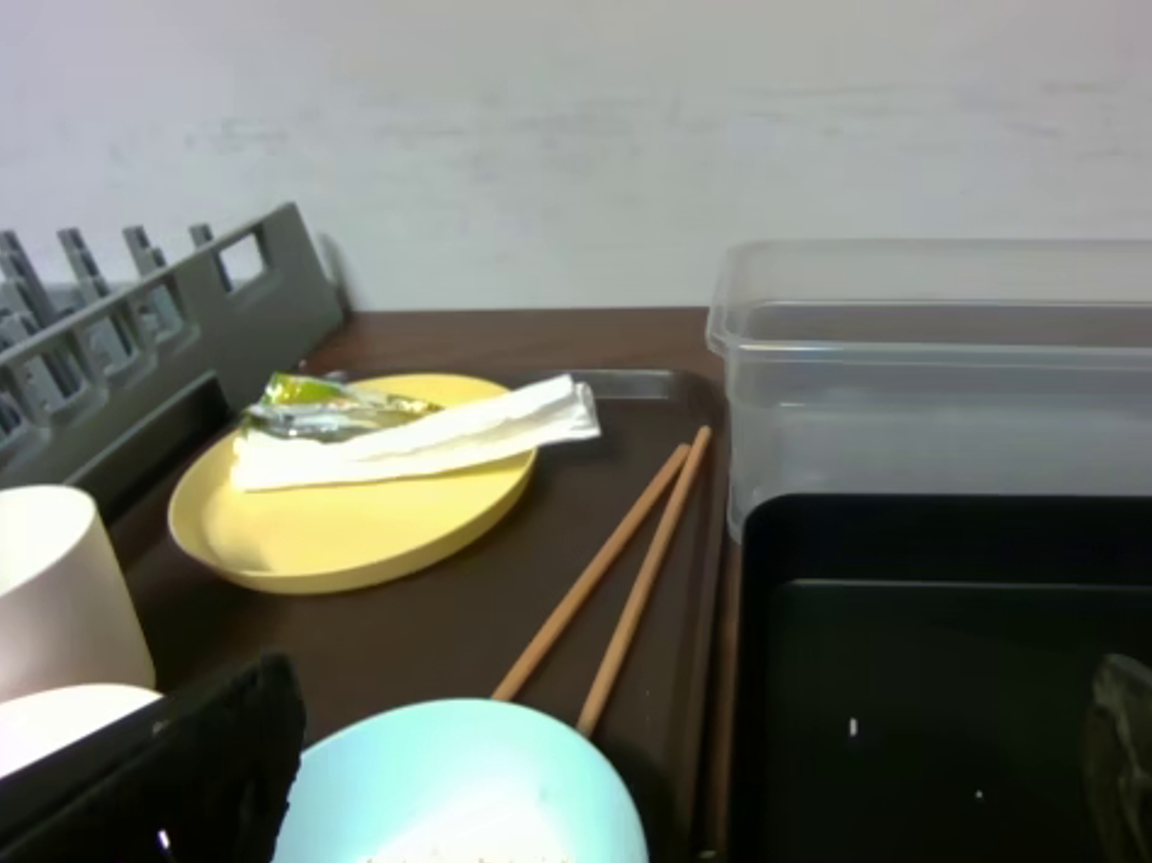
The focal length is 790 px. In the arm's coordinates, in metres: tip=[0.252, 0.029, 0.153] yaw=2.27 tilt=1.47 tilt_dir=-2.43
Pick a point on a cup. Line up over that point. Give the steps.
Cup: at (25, 628)
Spot straight below the gripper: below the picture
Error right in the picture ≈ -0.215 m
Error up in the picture ≈ 0.116 m
Picture right, in the arm's axes = (cos(yaw), sin(yaw)) = (cos(2.27), sin(2.27)) = (-0.644, 0.765)
Picture up, in the arm's axes = (-sin(yaw), cos(yaw)) = (-0.765, -0.644)
Move = error right · picture right + error up · picture up = -0.215 · (-0.644, 0.765) + 0.116 · (-0.765, -0.644) = (0.050, -0.239) m
New position = tip + move = (0.252, 0.029) + (0.050, -0.239) = (0.302, -0.210) m
Length of the move = √(0.050² + (-0.239)²) = 0.244 m
Lined up to begin with (within 0.02 m)? 0.244 ≥ 0.02, so no
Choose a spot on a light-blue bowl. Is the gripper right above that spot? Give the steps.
Light-blue bowl: at (470, 762)
Spot straight below the gripper: below the picture
Error right in the picture ≈ -0.075 m
Error up in the picture ≈ 0.089 m
Picture right, in the arm's axes = (cos(yaw), sin(yaw)) = (cos(2.27), sin(2.27)) = (-0.644, 0.765)
Picture up, in the arm's axes = (-sin(yaw), cos(yaw)) = (-0.765, -0.644)
Move = error right · picture right + error up · picture up = -0.075 · (-0.644, 0.765) + 0.089 · (-0.765, -0.644) = (-0.020, -0.115) m
New position = tip + move = (0.252, 0.029) + (-0.020, -0.115) = (0.232, -0.086) m
Length of the move = √((-0.020)² + (-0.115)²) = 0.117 m
Lined up (within 0.02 m)? 0.117 ≥ 0.02, so no
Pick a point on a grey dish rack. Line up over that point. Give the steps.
Grey dish rack: at (74, 375)
Spot straight below the gripper: below the picture
Error right in the picture ≈ -0.318 m
Error up in the picture ≈ 0.291 m
Picture right, in the arm's axes = (cos(yaw), sin(yaw)) = (cos(2.27), sin(2.27)) = (-0.644, 0.765)
Picture up, in the arm's axes = (-sin(yaw), cos(yaw)) = (-0.765, -0.644)
Move = error right · picture right + error up · picture up = -0.318 · (-0.644, 0.765) + 0.291 · (-0.765, -0.644) = (-0.018, -0.431) m
New position = tip + move = (0.252, 0.029) + (-0.018, -0.431) = (0.234, -0.402) m
Length of the move = √((-0.018)² + (-0.431)²) = 0.431 m
Lined up to begin with (within 0.02 m)? 0.431 ≥ 0.02, so no
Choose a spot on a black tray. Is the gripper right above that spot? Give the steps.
Black tray: at (939, 608)
Spot straight below the gripper: below the picture
Error right in the picture ≈ 0.092 m
Error up in the picture ≈ 0.184 m
Picture right, in the arm's axes = (cos(yaw), sin(yaw)) = (cos(2.27), sin(2.27)) = (-0.644, 0.765)
Picture up, in the arm's axes = (-sin(yaw), cos(yaw)) = (-0.765, -0.644)
Move = error right · picture right + error up · picture up = 0.092 · (-0.644, 0.765) + 0.184 · (-0.765, -0.644) = (-0.200, -0.048) m
New position = tip + move = (0.252, 0.029) + (-0.200, -0.048) = (0.052, -0.019) m
Length of the move = √((-0.200)² + (-0.048)²) = 0.206 m
Lined up (within 0.02 m)? 0.206 ≥ 0.02, so no
